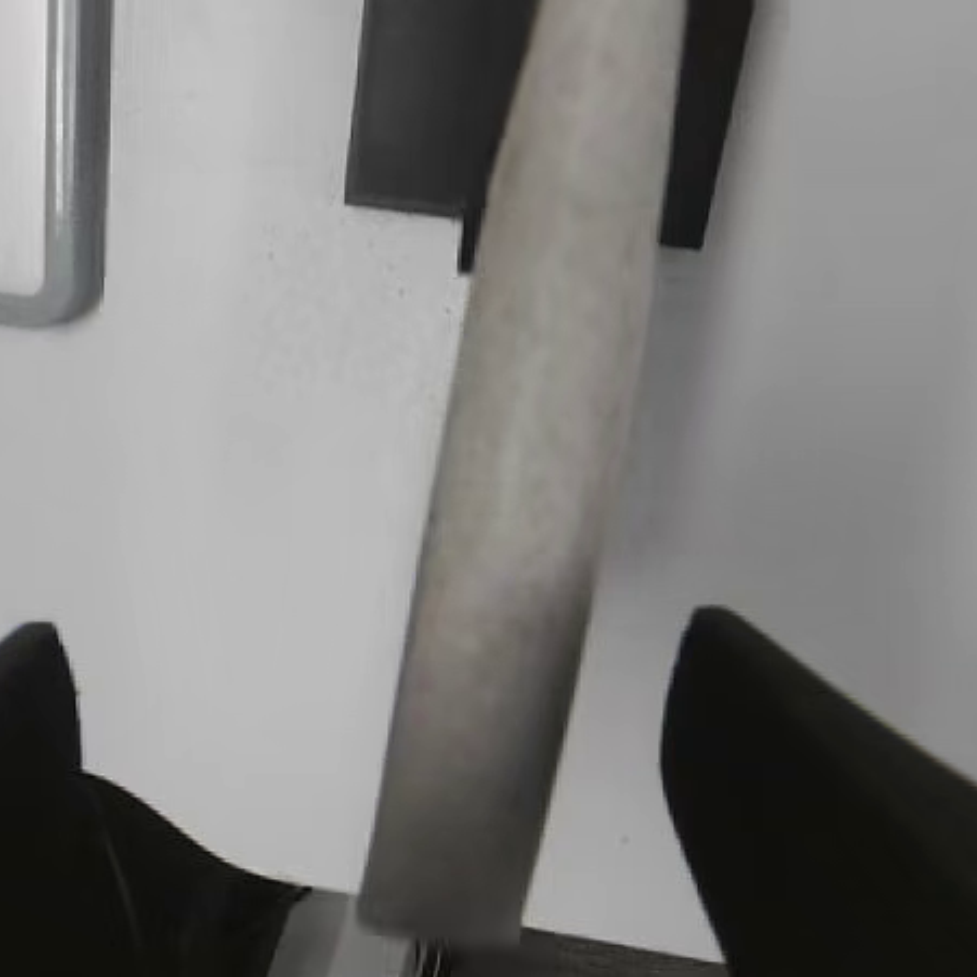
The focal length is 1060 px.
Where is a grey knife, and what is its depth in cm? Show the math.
Pixel: (544, 499)
Edge pixels: (441, 450), (614, 482)
Apparent size = √((614 − 441)² + (482 − 450)²) = 176 px
Real size ≈ 1.6 cm
Depth = focal length × real size ÷ apparent size = 1060 × 1.6 ÷ 176 = 9.6 cm
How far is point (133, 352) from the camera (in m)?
0.255
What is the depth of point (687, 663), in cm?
11.3
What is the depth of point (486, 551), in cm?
9.6
